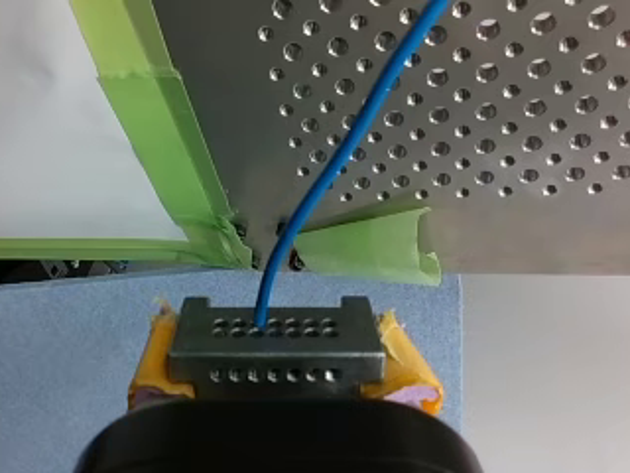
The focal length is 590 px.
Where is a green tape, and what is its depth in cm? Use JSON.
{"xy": [365, 249], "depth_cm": 34.8}
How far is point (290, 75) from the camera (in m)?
0.28
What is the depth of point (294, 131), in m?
0.30
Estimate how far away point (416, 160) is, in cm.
30.0
